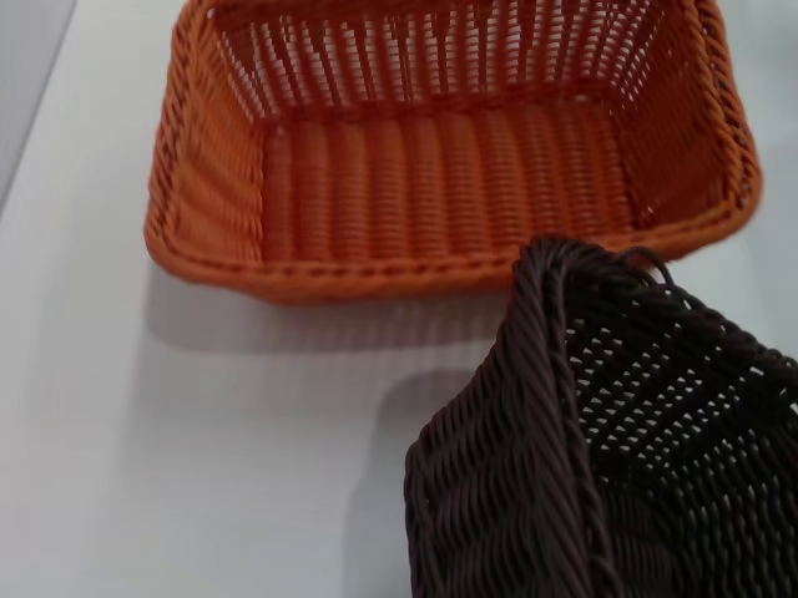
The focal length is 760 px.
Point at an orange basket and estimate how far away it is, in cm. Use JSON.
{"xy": [355, 148], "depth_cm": 55.6}
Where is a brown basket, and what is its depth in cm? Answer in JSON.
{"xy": [614, 457], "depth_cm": 41.4}
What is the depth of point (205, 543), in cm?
43.2
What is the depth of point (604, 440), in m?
0.412
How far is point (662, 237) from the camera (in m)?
0.396
